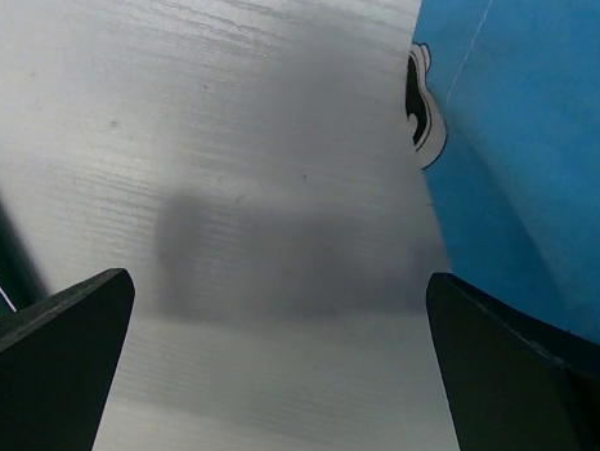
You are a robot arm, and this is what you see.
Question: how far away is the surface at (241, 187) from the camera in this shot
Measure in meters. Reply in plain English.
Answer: 0.159 m or so.

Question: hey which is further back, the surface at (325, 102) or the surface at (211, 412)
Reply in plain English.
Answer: The surface at (211, 412) is further away.

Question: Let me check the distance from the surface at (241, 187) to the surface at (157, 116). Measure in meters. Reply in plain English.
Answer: 0.033 m or so.

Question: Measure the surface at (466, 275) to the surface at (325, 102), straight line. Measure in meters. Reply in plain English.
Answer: Somewhere around 0.072 m.

